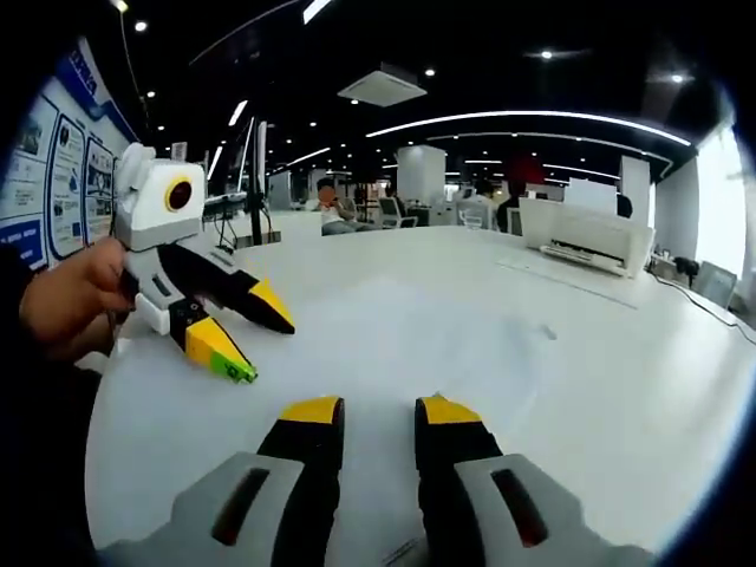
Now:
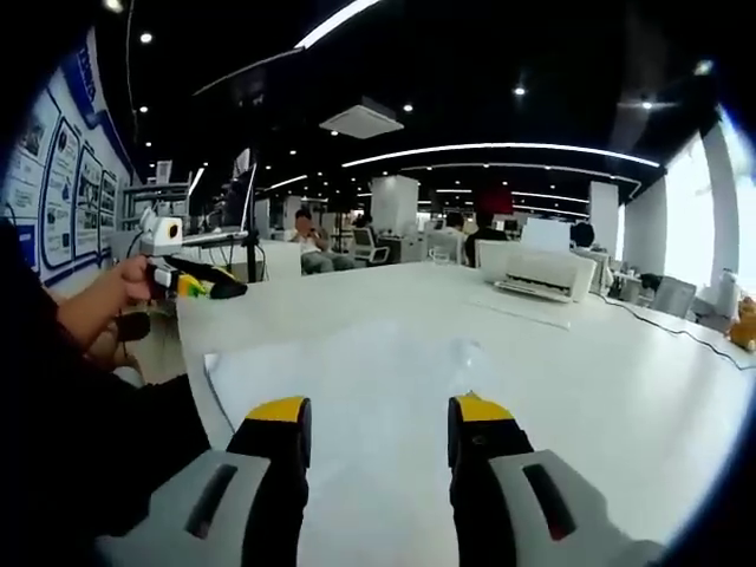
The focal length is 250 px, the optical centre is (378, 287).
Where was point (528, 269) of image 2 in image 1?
[577, 234]
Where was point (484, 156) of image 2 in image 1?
[512, 125]
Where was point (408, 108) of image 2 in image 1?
[429, 72]
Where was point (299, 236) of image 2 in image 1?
[321, 206]
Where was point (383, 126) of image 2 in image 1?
[405, 93]
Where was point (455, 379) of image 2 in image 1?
[518, 401]
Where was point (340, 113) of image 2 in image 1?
[359, 80]
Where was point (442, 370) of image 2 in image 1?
[493, 379]
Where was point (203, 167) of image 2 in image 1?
[221, 145]
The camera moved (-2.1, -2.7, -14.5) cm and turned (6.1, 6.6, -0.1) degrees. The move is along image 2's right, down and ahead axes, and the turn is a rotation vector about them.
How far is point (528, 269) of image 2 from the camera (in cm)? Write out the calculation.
In image 1: (577, 234)
Lens distortion: too large to triangulate
Estimated depth ~ 72.9 cm
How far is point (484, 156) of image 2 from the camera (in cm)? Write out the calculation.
In image 1: (512, 125)
Lens distortion: too large to triangulate
Estimated depth ~ 429.9 cm
